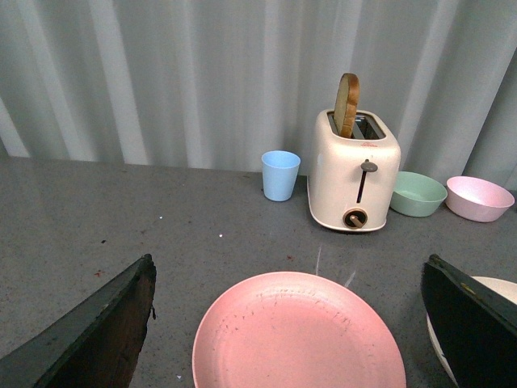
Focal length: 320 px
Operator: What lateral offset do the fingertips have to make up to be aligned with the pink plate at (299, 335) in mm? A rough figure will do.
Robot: Right 42 mm
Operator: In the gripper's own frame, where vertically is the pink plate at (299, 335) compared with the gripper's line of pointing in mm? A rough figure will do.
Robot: Down 275 mm
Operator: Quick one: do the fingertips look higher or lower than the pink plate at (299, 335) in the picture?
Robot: Higher
